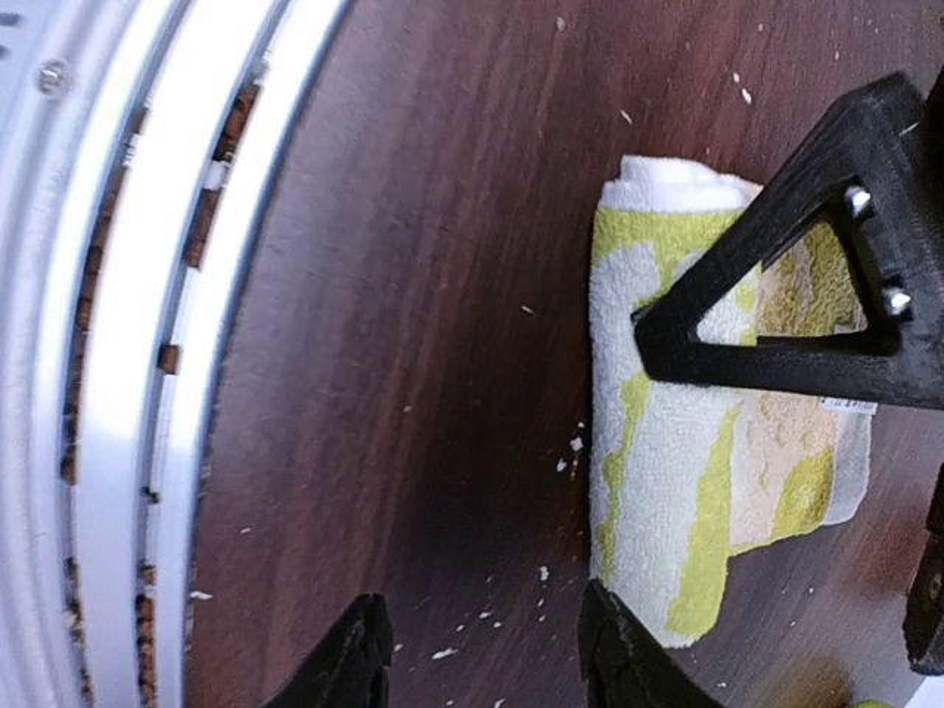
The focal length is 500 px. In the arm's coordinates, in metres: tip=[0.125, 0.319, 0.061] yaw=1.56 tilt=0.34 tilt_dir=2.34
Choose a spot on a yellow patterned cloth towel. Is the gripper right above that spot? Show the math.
Yellow patterned cloth towel: at (705, 472)
Going straight down, the gripper lands at: (442, 508)
Offset right in the picture ≈ 0.061 m
Offset up in the picture ≈ 0.018 m
Picture right, in the arm's axes = (cos(yaw), sin(yaw)) = (cos(1.56), sin(1.56)) = (0.011, 1.000)
Picture up, in the arm's axes = (-sin(yaw), cos(yaw)) = (-1.000, 0.011)
Move = offset right × picture right + offset up × picture up = 0.061 × (0.011, 1.000) + 0.018 × (-1.000, 0.011) = (-0.017, 0.061) m
New position = tip + move = (0.125, 0.319) + (-0.017, 0.061) = (0.108, 0.380) m
Distance to move = √((-0.017)² + 0.061²) = 0.063 m
Lined up (within 0.02 m)? 0.063 ≥ 0.02, so no
